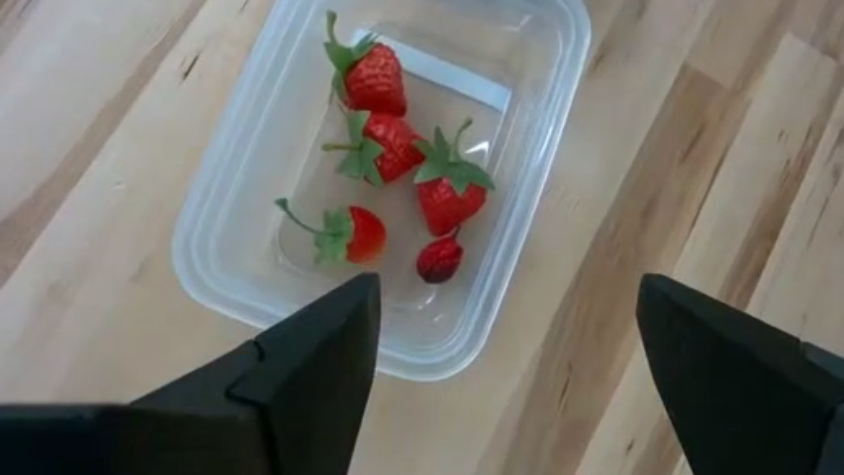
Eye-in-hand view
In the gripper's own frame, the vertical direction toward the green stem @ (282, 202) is down.
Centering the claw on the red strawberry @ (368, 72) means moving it 56 millimeters to the left and 33 millimeters up.
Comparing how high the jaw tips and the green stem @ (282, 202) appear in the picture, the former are lower.
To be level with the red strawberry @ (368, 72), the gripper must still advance 139 millimeters.
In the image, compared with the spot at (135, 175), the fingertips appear lower.
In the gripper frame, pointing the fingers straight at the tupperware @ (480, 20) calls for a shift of 6 millimeters to the left and 54 millimeters up.
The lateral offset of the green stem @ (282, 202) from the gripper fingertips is 99 millimeters to the left.
